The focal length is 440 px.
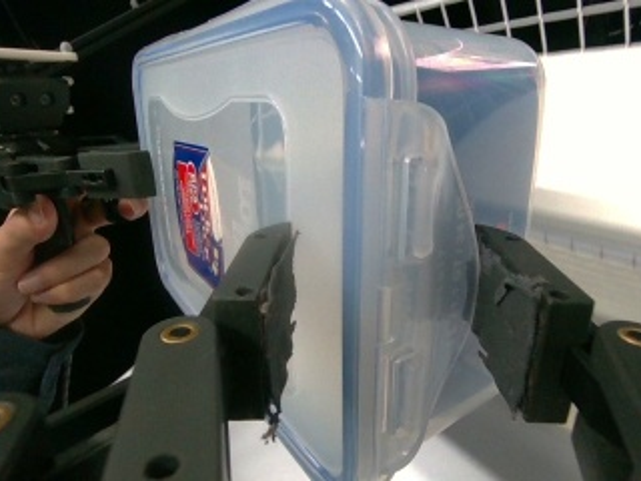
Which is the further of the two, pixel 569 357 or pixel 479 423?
pixel 479 423

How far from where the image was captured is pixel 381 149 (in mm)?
75

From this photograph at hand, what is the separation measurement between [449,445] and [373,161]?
31.3 centimetres

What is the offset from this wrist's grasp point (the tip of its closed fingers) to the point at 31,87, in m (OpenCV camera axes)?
(-0.188, -0.099, 0.157)

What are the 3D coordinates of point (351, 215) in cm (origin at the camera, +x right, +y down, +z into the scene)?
(0.6, -0.5, 7.8)

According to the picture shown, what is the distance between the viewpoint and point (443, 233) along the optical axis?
85 mm

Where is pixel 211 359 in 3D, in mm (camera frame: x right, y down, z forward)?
(-15, 16, 60)

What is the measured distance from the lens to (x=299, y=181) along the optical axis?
0.095m

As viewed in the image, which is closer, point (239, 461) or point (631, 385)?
point (631, 385)

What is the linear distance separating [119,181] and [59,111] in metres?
0.104

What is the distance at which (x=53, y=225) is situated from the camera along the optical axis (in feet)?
0.809

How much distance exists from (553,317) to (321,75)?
59 mm

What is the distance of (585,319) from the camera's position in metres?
0.069

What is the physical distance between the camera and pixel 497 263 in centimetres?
8.4

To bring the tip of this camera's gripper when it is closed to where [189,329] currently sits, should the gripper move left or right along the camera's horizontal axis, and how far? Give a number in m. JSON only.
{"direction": "left", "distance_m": 0.033}

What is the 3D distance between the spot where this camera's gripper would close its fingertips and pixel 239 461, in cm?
35.3

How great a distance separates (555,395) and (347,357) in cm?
3.8

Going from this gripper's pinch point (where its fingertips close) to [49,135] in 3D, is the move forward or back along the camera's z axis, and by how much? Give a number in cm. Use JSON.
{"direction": "forward", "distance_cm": 16.9}

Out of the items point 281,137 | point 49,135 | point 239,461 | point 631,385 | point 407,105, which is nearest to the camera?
point 631,385

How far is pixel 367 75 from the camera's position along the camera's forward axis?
0.235 feet

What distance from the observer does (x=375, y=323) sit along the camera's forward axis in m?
0.084

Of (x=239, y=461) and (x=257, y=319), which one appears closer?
(x=257, y=319)

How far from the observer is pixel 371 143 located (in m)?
0.074

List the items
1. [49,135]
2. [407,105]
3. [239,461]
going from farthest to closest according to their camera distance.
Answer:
[239,461]
[49,135]
[407,105]

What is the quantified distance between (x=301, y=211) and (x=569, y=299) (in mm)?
54

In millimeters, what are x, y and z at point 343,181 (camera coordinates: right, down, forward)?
(4, -11, 80)
